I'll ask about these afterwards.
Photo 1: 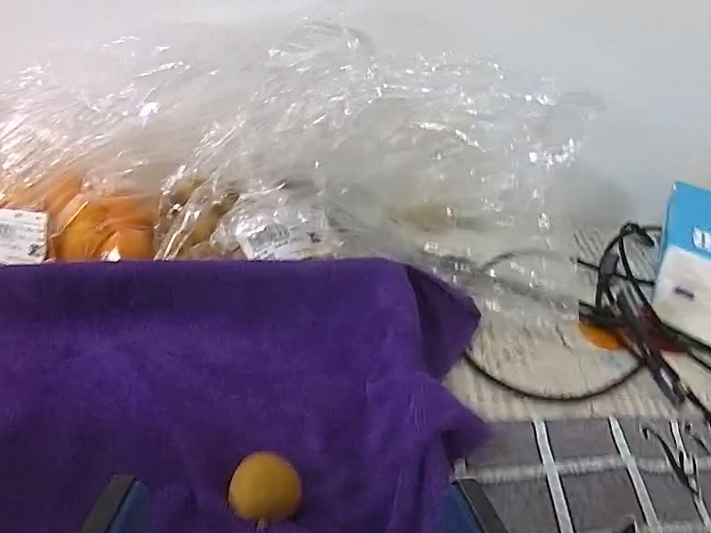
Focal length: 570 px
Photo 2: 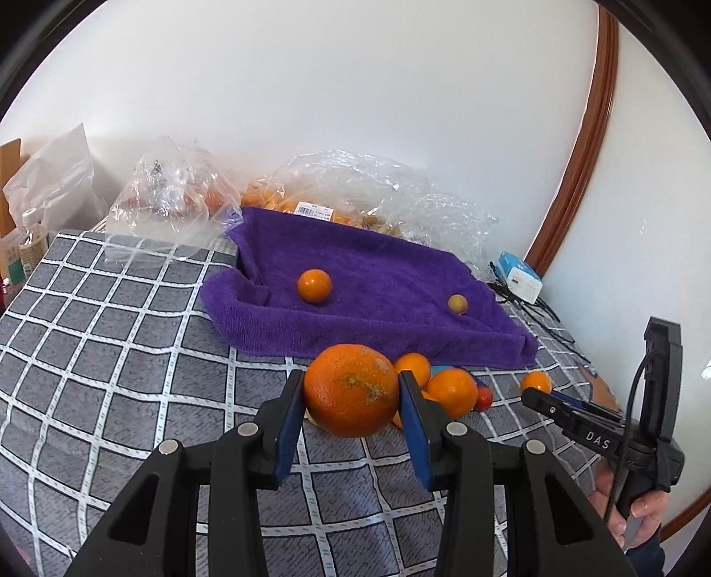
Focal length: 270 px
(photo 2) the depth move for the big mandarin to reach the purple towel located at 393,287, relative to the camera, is farther
